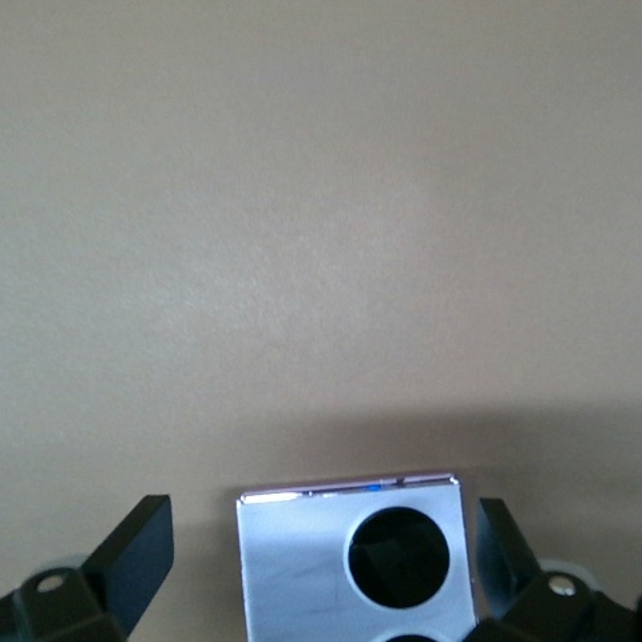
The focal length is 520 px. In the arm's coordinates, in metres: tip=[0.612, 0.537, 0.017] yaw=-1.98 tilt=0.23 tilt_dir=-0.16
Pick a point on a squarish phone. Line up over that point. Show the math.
Squarish phone: pixel (352, 567)
Where the gripper would land: (331, 505)
Error right in the image ≈ 0.007 m
Error up in the image ≈ -0.020 m
Image right, in the arm's axes = (cos(yaw), sin(yaw)) = (cos(-1.98), sin(-1.98)) = (-0.398, -0.917)
Image up, in the arm's axes = (-sin(yaw), cos(yaw)) = (0.917, -0.398)
Move = error right * image right + error up * image up = 0.007 * (-0.398, -0.917) + (-0.020) * (0.917, -0.398) = (-0.021, 0.002) m
New position = tip + move = (0.612, 0.537) + (-0.021, 0.002) = (0.591, 0.539) m
Length of the move = sqrt((-0.021)^2 + 0.002^2) = 0.021 m
Lined up before the move (within 0.02 m)? 0.021 >= 0.02, so no
